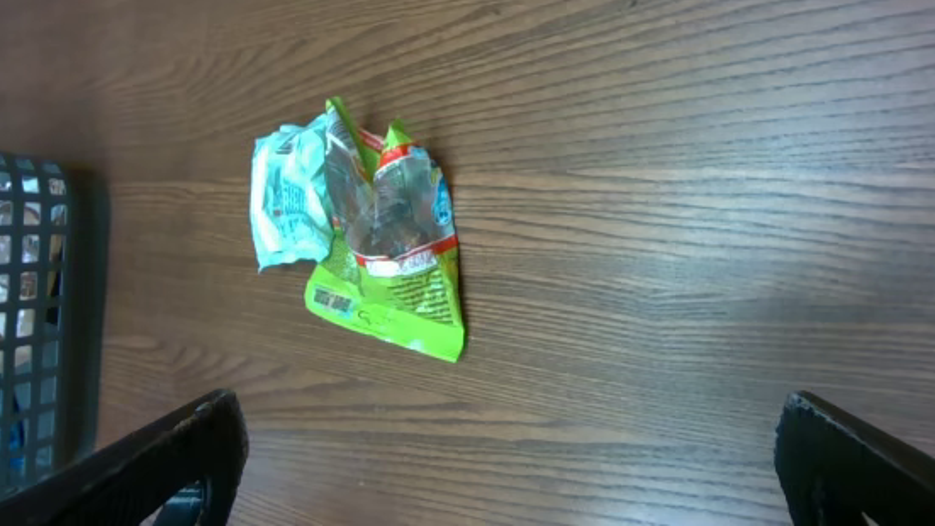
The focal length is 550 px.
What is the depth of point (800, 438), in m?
0.09
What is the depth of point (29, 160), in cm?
54.9
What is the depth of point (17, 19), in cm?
71.5
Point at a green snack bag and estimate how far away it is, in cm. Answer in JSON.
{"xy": [382, 289], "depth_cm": 38.2}
